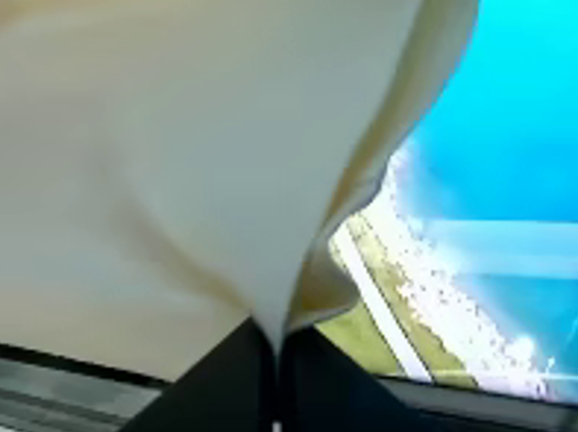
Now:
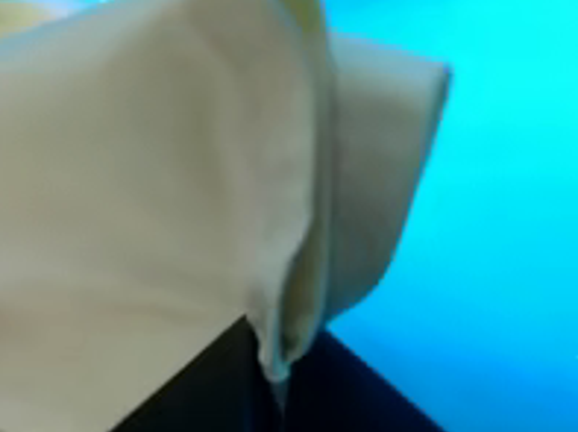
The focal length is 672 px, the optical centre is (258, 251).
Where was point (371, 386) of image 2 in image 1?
on the gripper
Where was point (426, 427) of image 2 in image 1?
on the gripper
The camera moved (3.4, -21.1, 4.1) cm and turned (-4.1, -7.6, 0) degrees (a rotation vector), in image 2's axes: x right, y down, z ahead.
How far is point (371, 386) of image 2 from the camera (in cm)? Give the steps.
Match in image 1: it moves with the camera, so can't triangulate
Estimated depth ≈ 12.2 cm
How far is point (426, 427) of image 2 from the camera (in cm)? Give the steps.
Match in image 1: it moves with the camera, so can't triangulate
Estimated depth ≈ 10.6 cm
